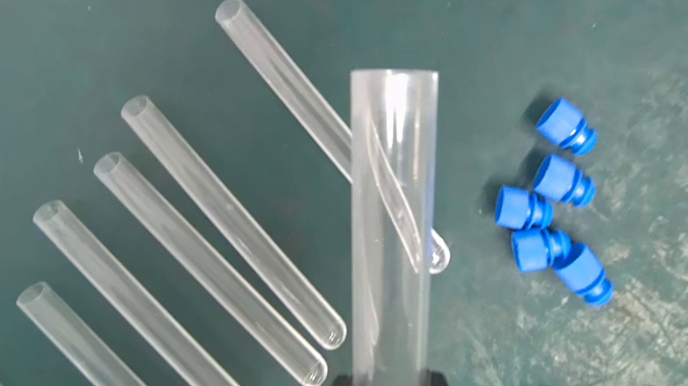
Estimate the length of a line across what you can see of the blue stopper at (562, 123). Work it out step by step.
Actual size ≈ 2.3 cm
Opposite edges: (546, 110), (592, 148)
Apparent size = √((592 - 546)² + (148 - 110)²) = 60 px
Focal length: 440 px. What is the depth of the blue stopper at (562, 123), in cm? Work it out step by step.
Distance from the camera = focal length · actual size / apparent size = 440 · 2.3 / 60 = 16.9 cm
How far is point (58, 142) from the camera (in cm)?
24.0
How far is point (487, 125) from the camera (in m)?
0.186
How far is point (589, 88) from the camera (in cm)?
17.7
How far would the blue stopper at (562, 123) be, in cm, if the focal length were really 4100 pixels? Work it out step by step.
Distance from the camera = focal length · actual size / apparent size = 4100 · 2.3 / 60 = 157.2 cm
